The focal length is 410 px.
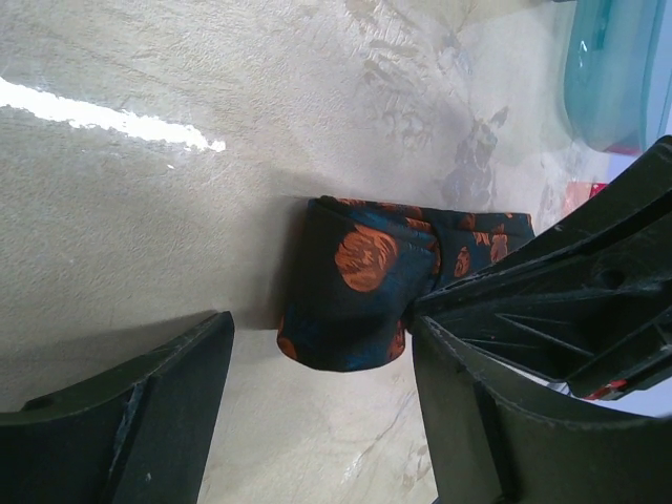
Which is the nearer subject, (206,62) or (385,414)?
(206,62)

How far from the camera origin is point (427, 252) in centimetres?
18.8

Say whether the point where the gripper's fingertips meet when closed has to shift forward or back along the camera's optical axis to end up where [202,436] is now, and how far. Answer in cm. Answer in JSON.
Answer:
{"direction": "back", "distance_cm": 3.1}

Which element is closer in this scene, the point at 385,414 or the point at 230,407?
the point at 230,407

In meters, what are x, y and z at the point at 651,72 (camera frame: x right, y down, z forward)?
(0.261, -0.154, 0.342)

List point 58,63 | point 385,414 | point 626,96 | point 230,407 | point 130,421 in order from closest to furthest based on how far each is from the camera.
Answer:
point 130,421 → point 58,63 → point 230,407 → point 385,414 → point 626,96

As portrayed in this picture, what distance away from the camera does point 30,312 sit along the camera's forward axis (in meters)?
0.10

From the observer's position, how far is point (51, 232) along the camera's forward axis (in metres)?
0.10

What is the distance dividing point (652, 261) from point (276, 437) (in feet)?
0.55

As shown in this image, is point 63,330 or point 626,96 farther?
point 626,96

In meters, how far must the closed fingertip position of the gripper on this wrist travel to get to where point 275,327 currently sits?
0.03

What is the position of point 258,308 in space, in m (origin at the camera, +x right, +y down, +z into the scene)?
(-0.034, 0.021, 0.164)

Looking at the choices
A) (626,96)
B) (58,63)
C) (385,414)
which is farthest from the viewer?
(626,96)

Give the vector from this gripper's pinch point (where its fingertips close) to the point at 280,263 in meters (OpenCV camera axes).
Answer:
(-0.017, -0.021, 0.021)

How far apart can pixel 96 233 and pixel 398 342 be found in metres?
0.12

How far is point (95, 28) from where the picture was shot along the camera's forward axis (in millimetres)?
105

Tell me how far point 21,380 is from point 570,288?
181 millimetres

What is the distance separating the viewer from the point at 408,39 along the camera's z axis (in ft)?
0.68

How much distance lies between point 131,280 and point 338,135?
10.4 centimetres

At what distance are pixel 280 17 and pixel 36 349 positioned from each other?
132 millimetres

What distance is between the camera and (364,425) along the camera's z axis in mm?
243

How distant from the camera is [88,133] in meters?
0.11

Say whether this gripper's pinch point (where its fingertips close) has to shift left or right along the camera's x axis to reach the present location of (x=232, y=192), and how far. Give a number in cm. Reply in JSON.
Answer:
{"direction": "left", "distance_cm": 3.1}

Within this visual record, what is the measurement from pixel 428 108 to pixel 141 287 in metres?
0.18

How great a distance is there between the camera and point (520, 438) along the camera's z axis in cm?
6.2

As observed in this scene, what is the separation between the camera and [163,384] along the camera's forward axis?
9.0 centimetres

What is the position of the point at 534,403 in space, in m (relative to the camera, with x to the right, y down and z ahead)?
(0.034, 0.027, 0.073)
